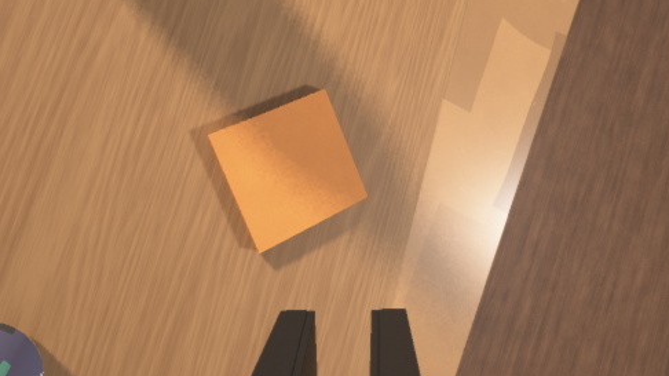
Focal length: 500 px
Say whether the tile is less than 0.06 meters from the pincer tips. Answer yes or no.
Answer:
No.
Is 0.29 meters more than the distance from the fingertips to the spot at pixel column 72, row 368? Answer yes or no.
Answer:
Yes.
